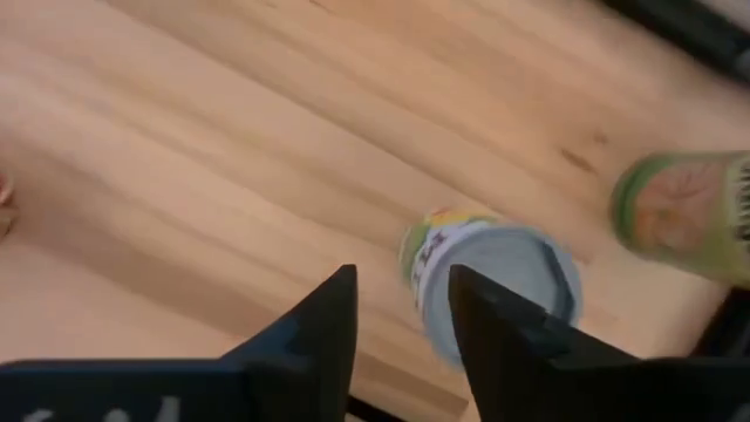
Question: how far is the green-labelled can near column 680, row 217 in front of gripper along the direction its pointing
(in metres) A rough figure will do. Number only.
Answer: 0.08

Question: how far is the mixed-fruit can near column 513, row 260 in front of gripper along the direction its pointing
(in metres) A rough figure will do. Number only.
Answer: 0.04

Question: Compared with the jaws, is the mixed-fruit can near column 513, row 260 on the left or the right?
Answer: right

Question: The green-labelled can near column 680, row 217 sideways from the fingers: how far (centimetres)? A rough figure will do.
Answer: right: 15

